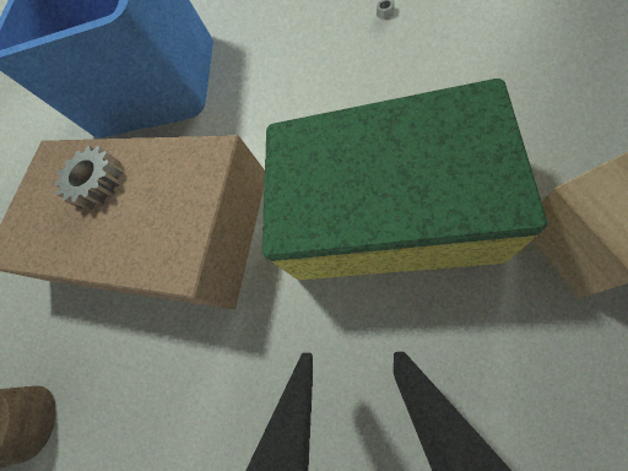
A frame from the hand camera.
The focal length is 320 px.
Q: Please estimate how far the gear near (82, 172) lies from the nut near (385, 9). Answer in cm. Spell it out.
A: Nineteen centimetres
Q: Check whether the distance from the camera to the nut near (385, 9) exceeds 12 centimetres.
A: Yes
Q: how far away is the bin near (109, 60) from the camera in this shot
Answer in cm. Spell it out.
A: Seventeen centimetres
Q: Measure how much further back the gear near (82, 172) is relative to the block near (589, 228). Answer in cm. Spell it out.
A: Six centimetres
Q: How far away does the sponge near (400, 185) sit from the point where this was shot? Answer in cm. Spell it out.
A: Eleven centimetres
Q: Distance, the block near (589, 228) to the bin near (109, 60)? Answer in cm. Spell it out.
A: Twenty-two centimetres
Q: Camera-to-cylinder near (25, 422) range? Answer in cm. Spell it out.
A: Fifteen centimetres
Q: does the spot at pixel (193, 44) exceed 8.8 centimetres in distance from the camera
A: Yes
